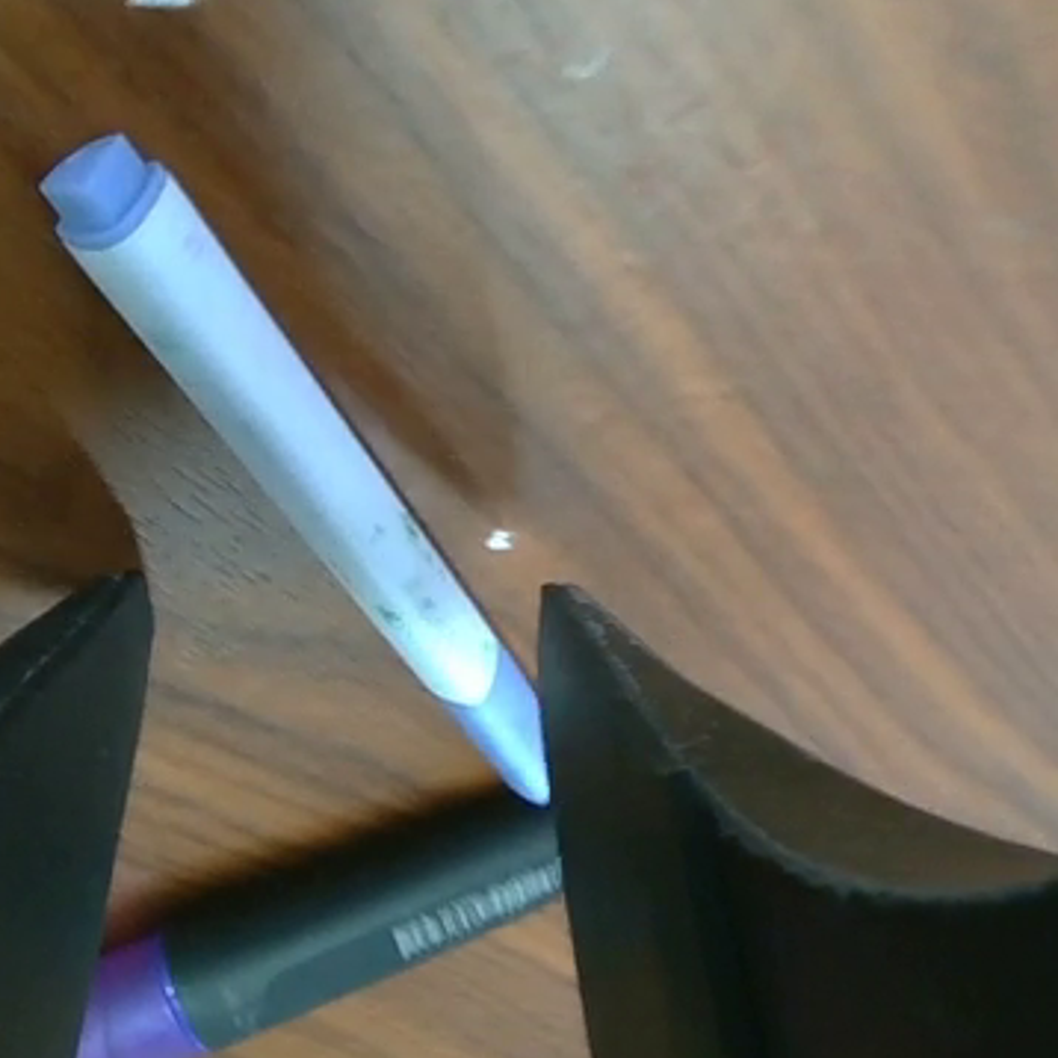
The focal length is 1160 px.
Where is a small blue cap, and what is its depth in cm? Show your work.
Location: (99, 187)
Endpoints: (60, 233), (139, 154)
Size in pixels = sqrt((139 - 60)**2 + (233 - 154)**2) = 112 px
Actual size ~ 1.2 cm
Distance = focal length * actual size / size in pixels = 1160 * 1.2 / 112 = 12.4 cm
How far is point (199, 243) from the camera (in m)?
0.12
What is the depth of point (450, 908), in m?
0.19
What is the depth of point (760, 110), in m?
0.14
